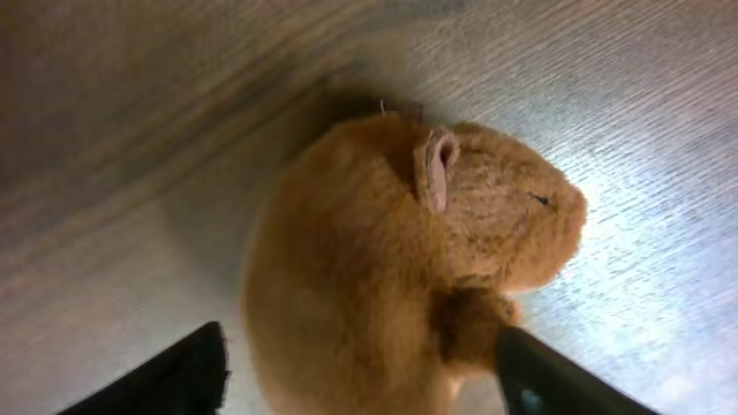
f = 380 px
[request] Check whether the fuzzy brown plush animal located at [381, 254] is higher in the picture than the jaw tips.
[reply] Yes.
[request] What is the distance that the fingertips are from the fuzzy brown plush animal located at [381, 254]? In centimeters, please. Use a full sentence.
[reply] The fuzzy brown plush animal located at [381, 254] is located 2.3 cm from the end effector's fingertips.
